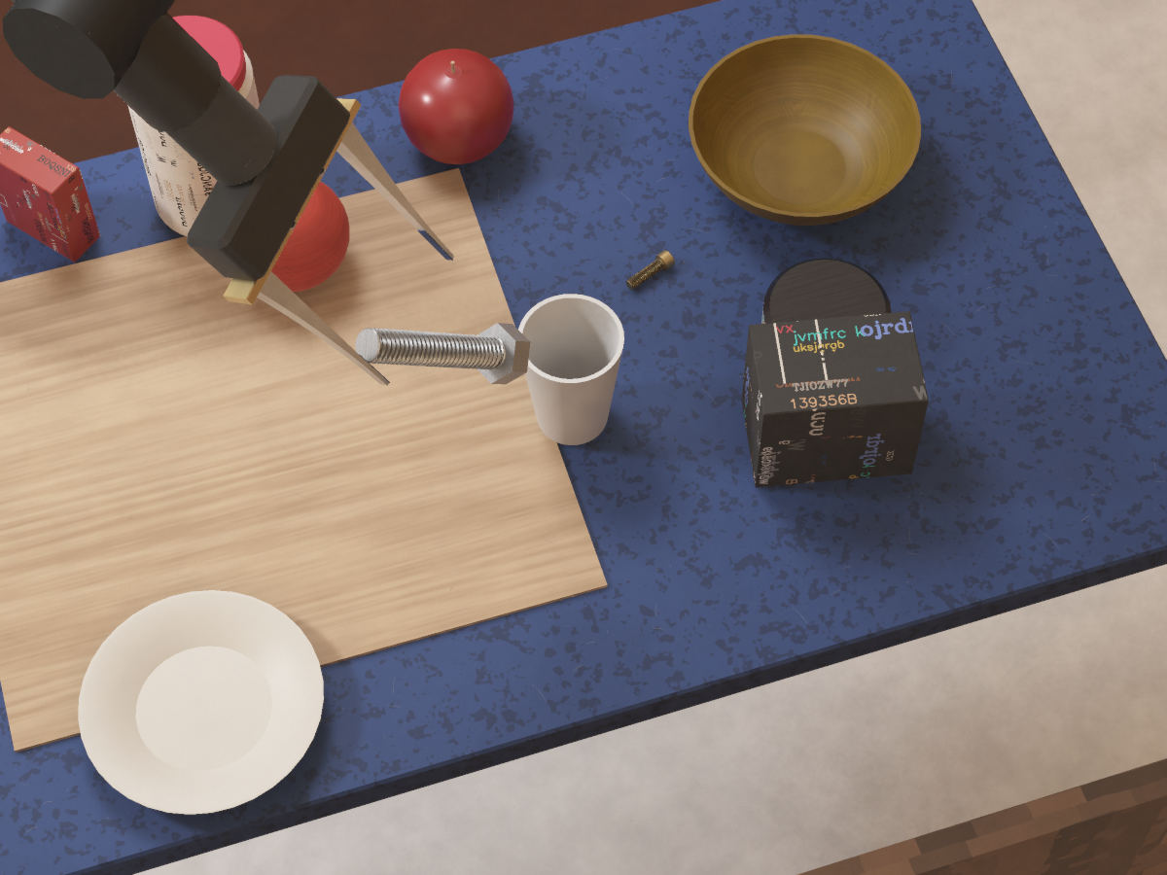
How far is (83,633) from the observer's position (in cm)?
145.6

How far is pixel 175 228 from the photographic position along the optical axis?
1606mm

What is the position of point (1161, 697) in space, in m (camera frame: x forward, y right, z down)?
(2.445, 0.608, 0.274)

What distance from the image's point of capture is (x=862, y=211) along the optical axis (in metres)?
1.578

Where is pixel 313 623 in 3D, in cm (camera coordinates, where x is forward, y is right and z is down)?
(145.9, -16.9, 11.7)

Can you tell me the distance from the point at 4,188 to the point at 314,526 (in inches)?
12.93

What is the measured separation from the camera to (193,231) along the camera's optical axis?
1.192 metres

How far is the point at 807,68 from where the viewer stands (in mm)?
1653

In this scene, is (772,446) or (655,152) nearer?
(772,446)

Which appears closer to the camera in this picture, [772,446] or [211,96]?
[211,96]

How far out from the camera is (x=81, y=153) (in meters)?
2.139

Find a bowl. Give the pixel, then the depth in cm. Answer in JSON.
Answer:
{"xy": [804, 128], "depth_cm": 165.8}

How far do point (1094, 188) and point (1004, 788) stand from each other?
0.793 m

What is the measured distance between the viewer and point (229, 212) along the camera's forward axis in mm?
1185

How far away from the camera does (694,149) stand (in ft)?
5.212

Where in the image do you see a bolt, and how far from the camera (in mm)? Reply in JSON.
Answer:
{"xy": [450, 350], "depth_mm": 1322}

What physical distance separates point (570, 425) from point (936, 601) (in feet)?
0.847

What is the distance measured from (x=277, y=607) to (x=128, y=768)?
14.0 cm

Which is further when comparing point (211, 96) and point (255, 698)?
point (255, 698)
